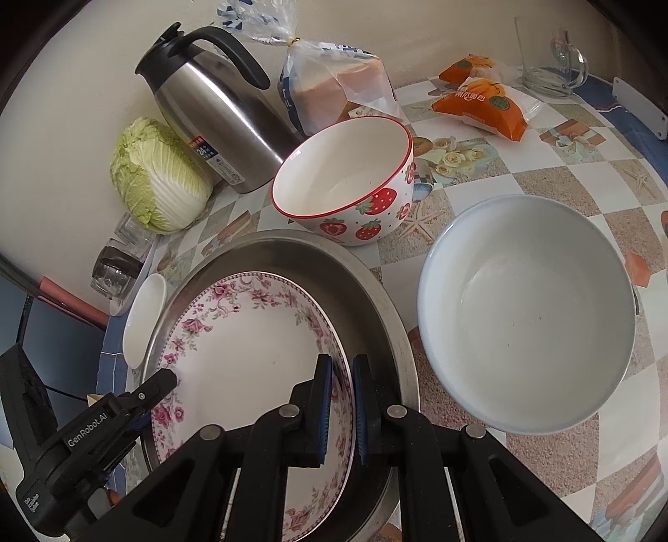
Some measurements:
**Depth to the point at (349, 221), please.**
0.156 metres from the camera.

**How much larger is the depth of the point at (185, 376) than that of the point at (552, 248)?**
I'd say 0.076 metres.

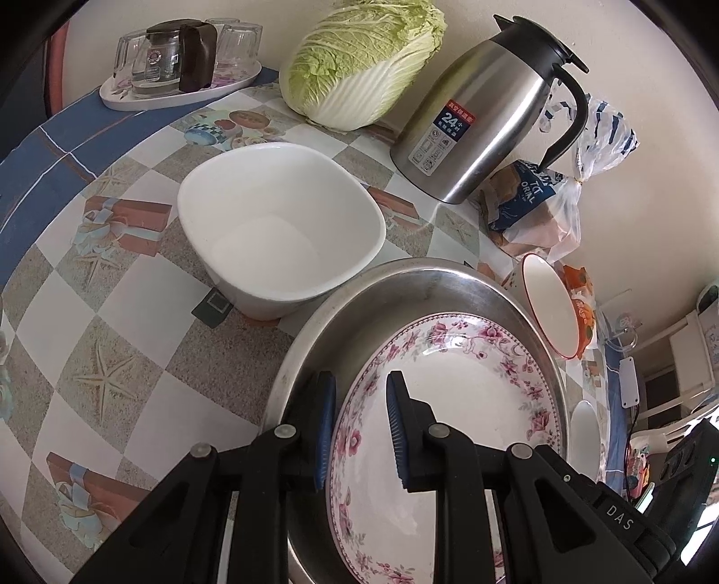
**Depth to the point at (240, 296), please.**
0.119 metres from the camera.

